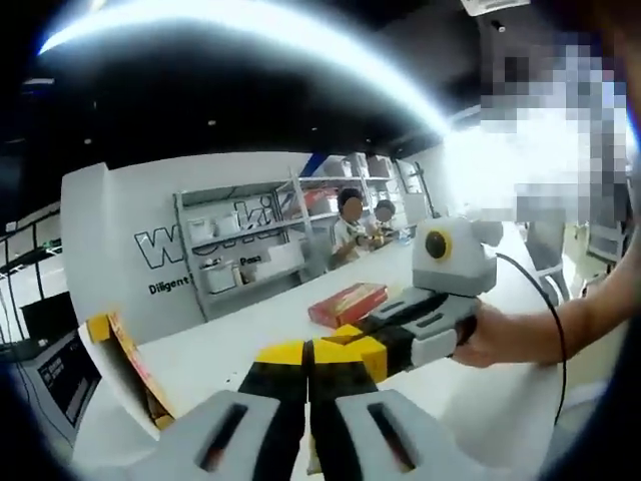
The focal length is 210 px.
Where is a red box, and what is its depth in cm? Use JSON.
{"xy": [348, 304], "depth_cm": 61.3}
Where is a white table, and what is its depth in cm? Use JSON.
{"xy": [221, 355], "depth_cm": 53.4}
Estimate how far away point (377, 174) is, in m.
4.449
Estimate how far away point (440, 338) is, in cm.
10.5
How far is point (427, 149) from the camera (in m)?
4.190
